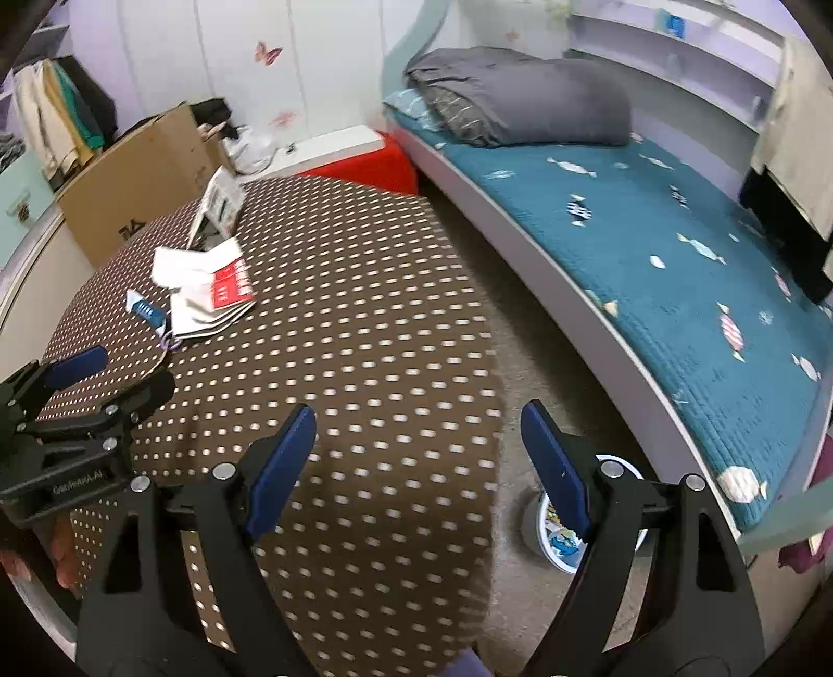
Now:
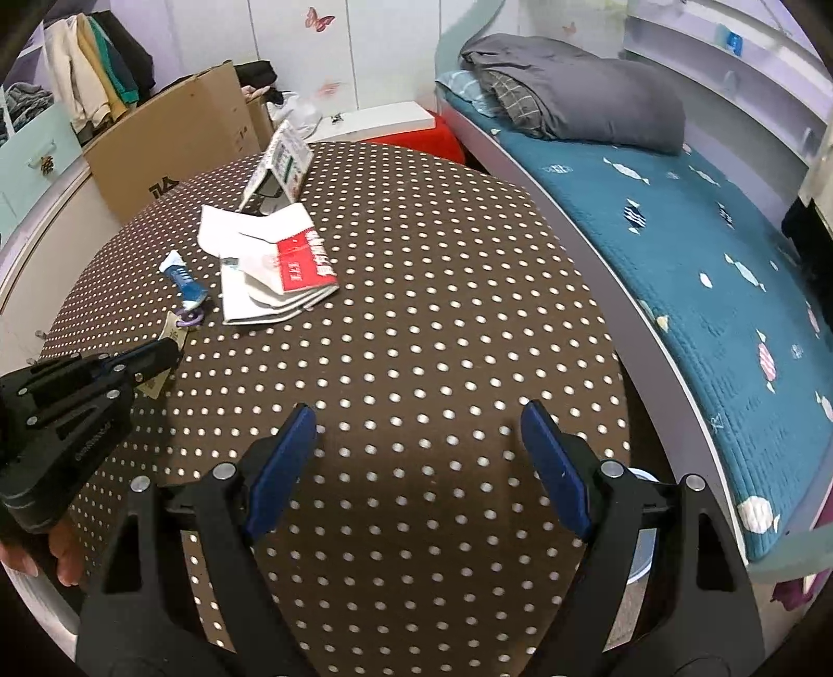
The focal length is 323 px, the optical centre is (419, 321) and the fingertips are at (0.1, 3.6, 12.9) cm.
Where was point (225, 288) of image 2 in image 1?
[173, 312]
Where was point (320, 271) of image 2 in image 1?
[241, 291]
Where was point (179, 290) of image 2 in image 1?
[144, 319]
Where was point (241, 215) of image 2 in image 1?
[188, 252]
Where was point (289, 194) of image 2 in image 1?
[224, 231]
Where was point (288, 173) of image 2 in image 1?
[222, 213]
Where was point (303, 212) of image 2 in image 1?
[235, 245]
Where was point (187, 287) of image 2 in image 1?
[151, 315]
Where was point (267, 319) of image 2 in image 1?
[204, 332]
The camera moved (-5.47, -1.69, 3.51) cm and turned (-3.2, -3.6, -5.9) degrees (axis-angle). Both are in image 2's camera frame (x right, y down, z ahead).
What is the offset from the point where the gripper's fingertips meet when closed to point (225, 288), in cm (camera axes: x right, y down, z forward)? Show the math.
Match in image 1: (173, 312)
Lens distortion: too large to triangulate
Depth by eye: about 16.2 cm
Right of the camera: about -11.3 cm
Down from the camera: about -1.9 cm
Offset = (right, down, depth) - fingertips = (-11.3, -1.9, 16.2) - (0.1, 3.6, 12.9) = (-11.4, -5.5, 3.3) cm
Between the fingers? no
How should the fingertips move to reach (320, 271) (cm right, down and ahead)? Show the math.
Match in image 1: (241, 291)
Lens distortion: too large to triangulate
Depth by eye: about 17.7 cm
Right of the camera: about -5.6 cm
Down from the camera: about -2.8 cm
Offset = (right, down, depth) - fingertips = (-5.6, -2.8, 17.7) - (0.1, 3.6, 12.9) = (-5.7, -6.4, 4.8) cm
Between the fingers? no
